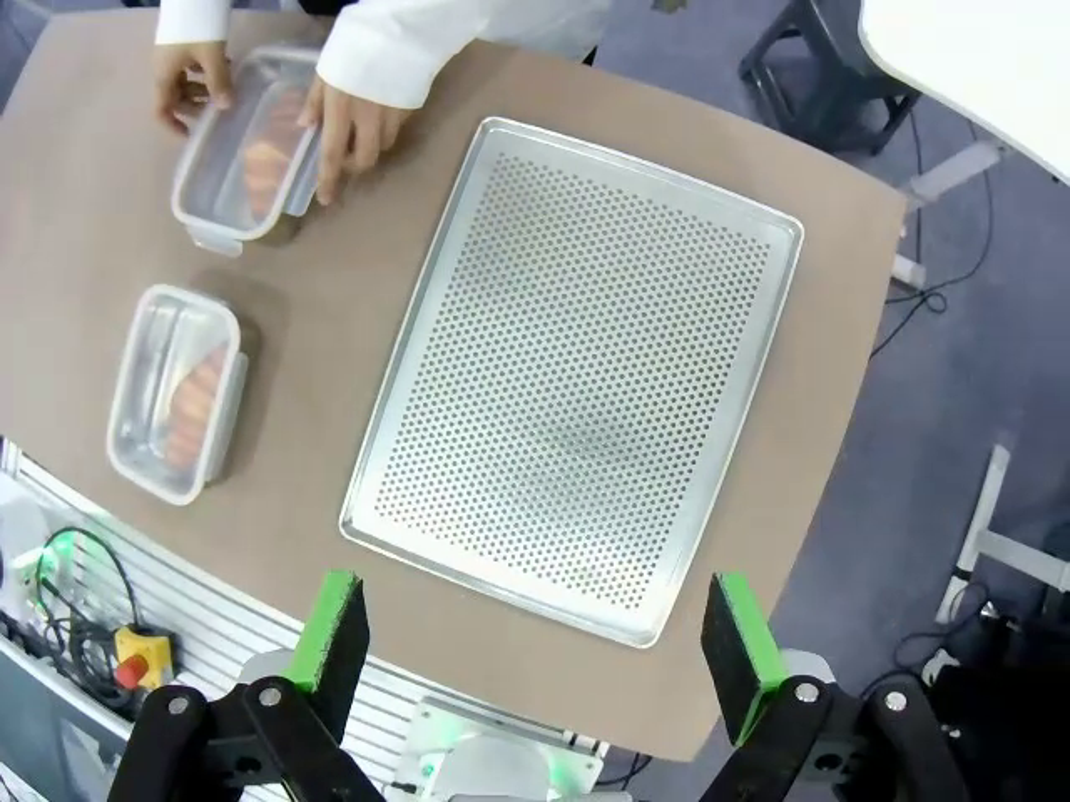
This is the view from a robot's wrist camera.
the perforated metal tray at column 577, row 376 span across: 31 centimeters
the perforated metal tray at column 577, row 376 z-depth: 52 centimeters
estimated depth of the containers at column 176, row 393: 51 centimeters
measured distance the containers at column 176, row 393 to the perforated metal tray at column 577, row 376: 38 centimeters
